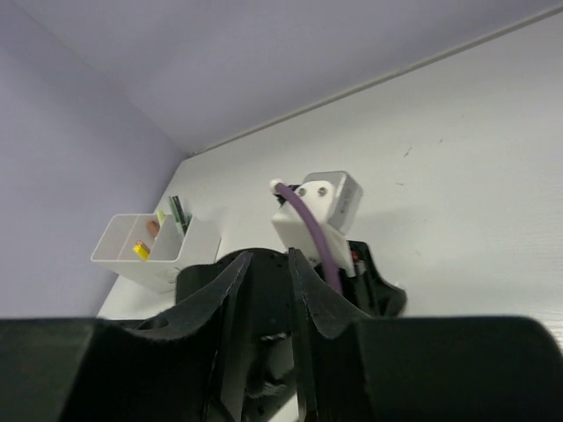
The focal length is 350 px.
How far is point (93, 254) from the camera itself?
56.3cm

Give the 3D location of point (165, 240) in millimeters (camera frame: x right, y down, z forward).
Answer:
(-192, 44, 568)

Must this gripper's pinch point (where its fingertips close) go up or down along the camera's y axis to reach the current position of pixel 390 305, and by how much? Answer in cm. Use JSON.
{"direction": "down", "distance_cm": 6.4}

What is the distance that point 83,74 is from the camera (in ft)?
2.639

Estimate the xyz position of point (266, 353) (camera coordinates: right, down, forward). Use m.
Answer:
(-0.008, 0.068, 0.169)

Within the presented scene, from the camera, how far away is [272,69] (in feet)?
2.257

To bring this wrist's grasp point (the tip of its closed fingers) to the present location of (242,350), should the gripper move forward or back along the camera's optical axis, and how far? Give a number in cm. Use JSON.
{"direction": "back", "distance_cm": 2.2}

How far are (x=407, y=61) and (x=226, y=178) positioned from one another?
0.411 m

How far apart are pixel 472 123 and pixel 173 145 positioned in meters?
0.771

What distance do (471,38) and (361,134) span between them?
22.8 cm

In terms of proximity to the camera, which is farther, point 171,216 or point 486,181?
point 171,216

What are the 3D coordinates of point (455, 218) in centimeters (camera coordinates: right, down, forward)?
(18.2, 0.5, 36.6)

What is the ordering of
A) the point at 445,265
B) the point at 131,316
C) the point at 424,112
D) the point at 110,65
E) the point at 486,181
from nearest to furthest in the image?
the point at 445,265, the point at 486,181, the point at 424,112, the point at 131,316, the point at 110,65

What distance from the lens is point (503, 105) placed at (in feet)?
1.357

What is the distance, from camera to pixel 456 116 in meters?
0.450

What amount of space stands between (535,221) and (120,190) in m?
0.813

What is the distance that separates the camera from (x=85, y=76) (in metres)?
0.807

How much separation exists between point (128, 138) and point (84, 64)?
0.623ft

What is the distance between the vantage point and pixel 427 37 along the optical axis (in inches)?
21.94

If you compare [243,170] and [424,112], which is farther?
[243,170]

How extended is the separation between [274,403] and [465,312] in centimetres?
19.5

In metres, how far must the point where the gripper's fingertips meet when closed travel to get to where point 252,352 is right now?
0.051

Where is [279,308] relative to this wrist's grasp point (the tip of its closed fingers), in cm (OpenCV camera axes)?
(0.3, 2.5, 1.3)

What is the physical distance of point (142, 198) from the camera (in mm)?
874

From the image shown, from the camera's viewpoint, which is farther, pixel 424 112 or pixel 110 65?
pixel 110 65

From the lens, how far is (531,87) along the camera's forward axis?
405 mm

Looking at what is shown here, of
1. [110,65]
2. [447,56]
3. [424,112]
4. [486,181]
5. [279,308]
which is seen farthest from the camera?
[110,65]
